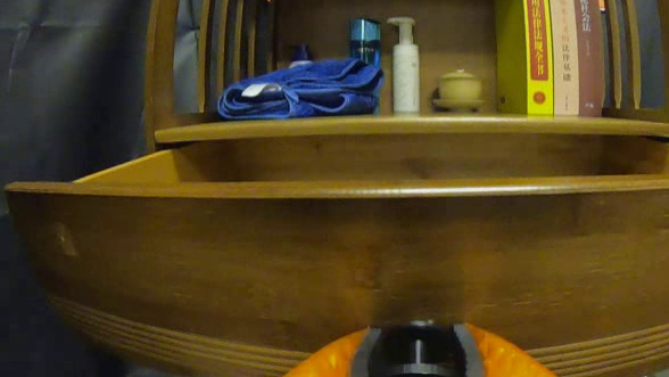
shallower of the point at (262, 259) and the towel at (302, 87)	The point at (262, 259)
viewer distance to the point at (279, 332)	6.9 inches
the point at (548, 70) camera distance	17.0 inches
